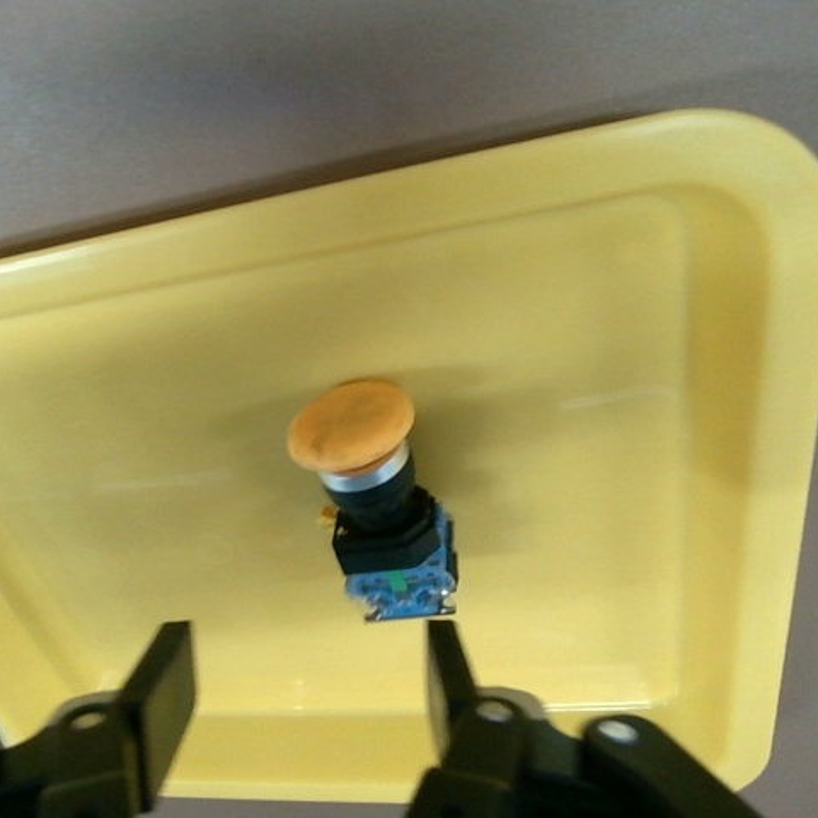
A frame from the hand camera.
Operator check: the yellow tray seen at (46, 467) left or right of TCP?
Hmm, left.
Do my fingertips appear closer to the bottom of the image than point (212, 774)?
No.
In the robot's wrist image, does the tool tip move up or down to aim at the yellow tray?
Looks like up.
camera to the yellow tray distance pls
It's roughly 253 millimetres from the lens.
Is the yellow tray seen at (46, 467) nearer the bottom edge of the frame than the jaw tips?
No.
